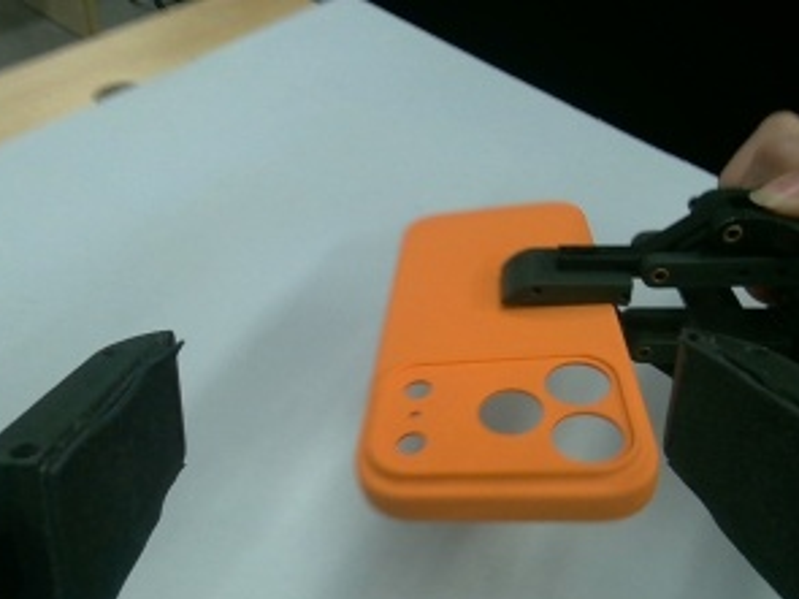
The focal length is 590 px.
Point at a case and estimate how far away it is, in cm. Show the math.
Location: (505, 367)
Edge pixels: (377, 360), (629, 360)
Size in the image = 629 - 377 = 252 px
True size ~ 7.2 cm
Distance from the camera = focal length * true size / size in the image = 590 * 7.2 / 252 = 16.9 cm
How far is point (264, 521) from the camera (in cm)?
25.0
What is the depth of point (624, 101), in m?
0.941
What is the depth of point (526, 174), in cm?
43.4
